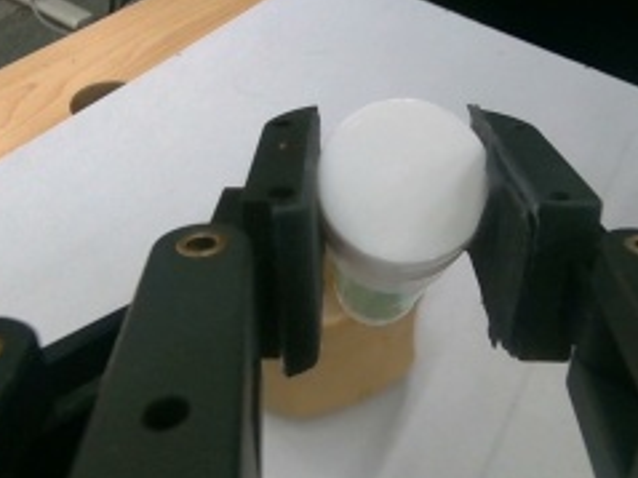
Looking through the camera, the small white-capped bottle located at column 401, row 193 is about 88 mm away.
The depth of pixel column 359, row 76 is 408 mm.
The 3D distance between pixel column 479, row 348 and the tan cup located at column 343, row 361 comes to 94 mm.
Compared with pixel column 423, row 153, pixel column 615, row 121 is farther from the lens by 307 mm.
